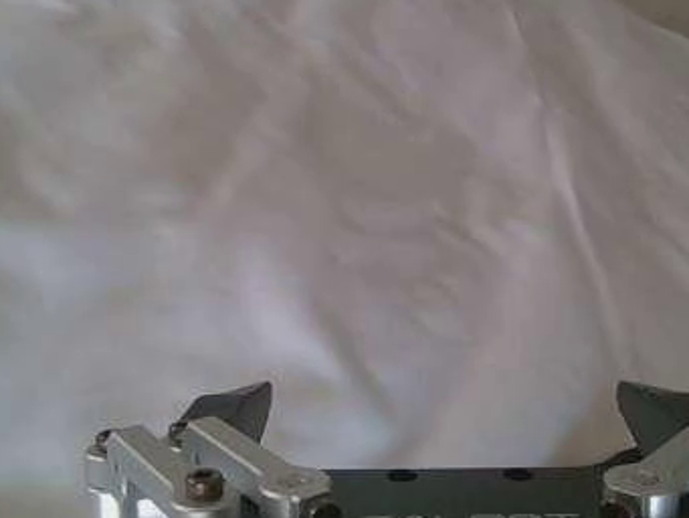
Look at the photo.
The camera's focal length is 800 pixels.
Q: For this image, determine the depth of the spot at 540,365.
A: 36.3cm
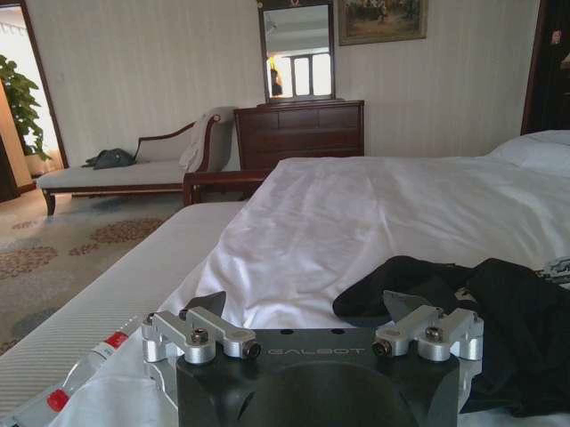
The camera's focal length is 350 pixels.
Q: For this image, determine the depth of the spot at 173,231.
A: 141.6cm
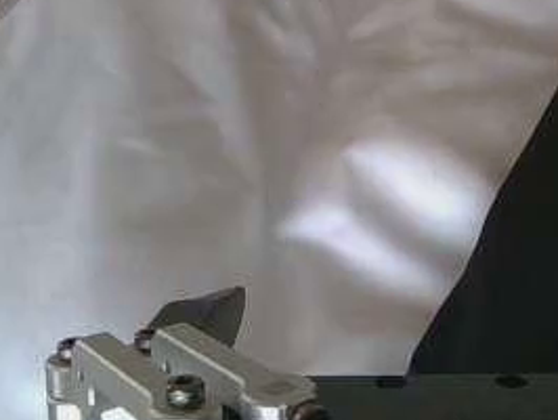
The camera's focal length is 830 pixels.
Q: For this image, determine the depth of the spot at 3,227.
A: 29.6cm
